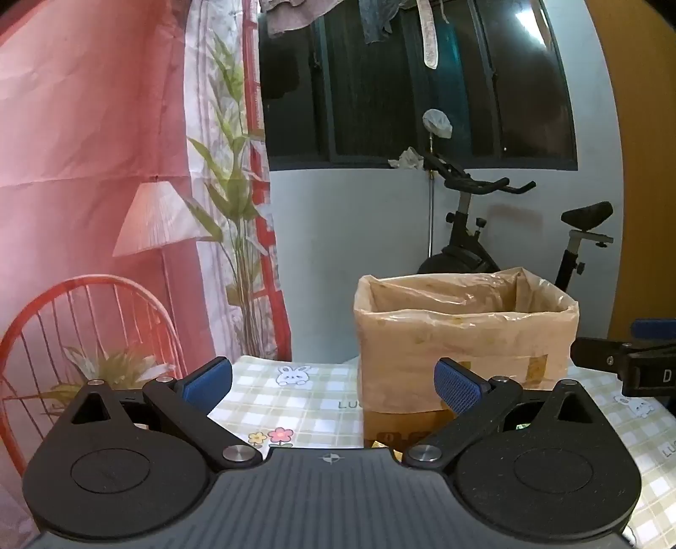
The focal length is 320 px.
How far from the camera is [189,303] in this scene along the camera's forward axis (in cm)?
58.3

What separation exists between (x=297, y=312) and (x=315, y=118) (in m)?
0.98

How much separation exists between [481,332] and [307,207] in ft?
3.61

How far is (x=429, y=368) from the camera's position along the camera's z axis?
349 millimetres

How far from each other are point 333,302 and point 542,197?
3.733 feet

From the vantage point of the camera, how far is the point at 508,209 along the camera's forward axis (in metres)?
1.39

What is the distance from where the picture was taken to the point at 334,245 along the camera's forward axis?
1.43 meters

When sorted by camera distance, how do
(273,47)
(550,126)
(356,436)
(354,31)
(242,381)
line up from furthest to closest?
(354,31)
(273,47)
(550,126)
(242,381)
(356,436)

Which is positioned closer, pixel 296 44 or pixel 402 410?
pixel 402 410

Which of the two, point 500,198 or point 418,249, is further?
point 418,249

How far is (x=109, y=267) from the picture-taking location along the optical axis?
0.39 m

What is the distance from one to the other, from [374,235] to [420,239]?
1.168 feet

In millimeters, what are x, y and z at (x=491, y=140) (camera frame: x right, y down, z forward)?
(894, -823, 1483)

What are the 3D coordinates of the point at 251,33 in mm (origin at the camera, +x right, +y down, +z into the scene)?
(-252, -791, 727)

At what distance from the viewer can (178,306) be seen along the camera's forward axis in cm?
55.2

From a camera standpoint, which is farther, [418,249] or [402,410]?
[418,249]

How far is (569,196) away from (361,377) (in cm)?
136.3

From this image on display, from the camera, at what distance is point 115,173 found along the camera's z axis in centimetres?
38.4

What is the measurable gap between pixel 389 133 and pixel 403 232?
61.7cm

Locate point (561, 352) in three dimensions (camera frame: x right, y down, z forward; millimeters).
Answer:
(291, 84, 318)

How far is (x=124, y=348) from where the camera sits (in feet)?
1.36

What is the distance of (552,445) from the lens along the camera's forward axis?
0.05m

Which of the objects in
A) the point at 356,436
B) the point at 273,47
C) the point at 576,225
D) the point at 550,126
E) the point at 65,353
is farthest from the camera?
the point at 273,47
